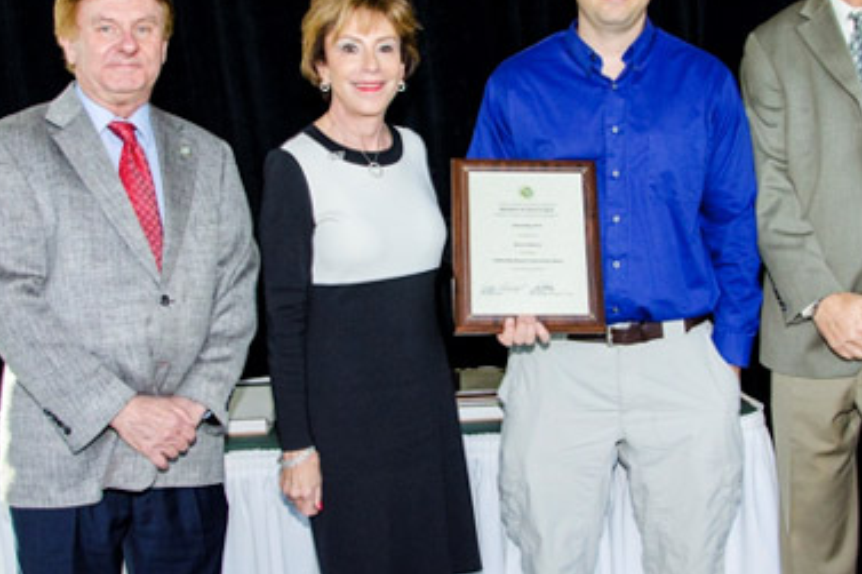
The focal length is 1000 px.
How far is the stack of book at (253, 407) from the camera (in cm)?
262.1
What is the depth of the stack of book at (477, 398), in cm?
261.3
